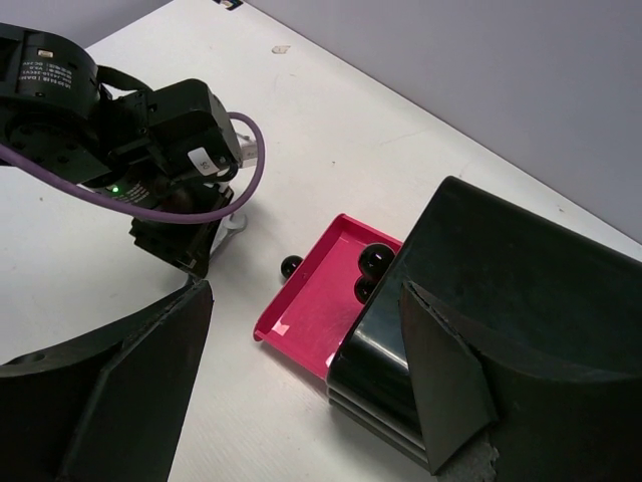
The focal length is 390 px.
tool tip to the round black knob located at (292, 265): 296 millimetres
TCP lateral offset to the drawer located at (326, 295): right 11 millimetres
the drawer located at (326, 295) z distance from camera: 447 millimetres
